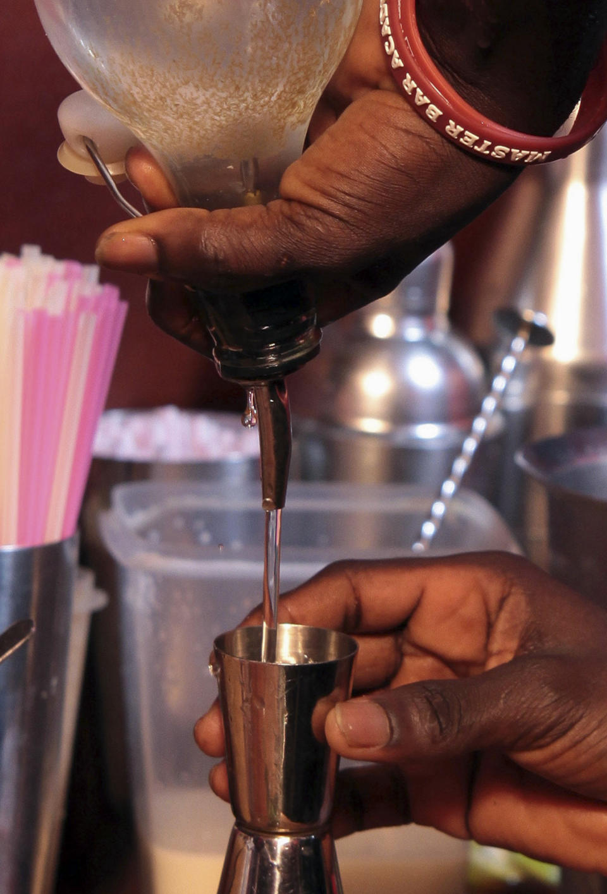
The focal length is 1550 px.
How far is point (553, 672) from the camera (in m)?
0.43
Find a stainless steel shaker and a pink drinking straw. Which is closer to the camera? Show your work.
Stainless steel shaker: pixel (393, 392), depth ≈ 75.6 cm
Pink drinking straw: pixel (94, 398), depth ≈ 49.8 cm
Depths: 49.8 < 75.6
Closer to the camera: pink drinking straw
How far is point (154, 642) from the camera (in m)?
0.57
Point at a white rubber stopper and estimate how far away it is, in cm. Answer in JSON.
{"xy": [97, 131], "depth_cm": 42.5}
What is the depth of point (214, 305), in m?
0.39
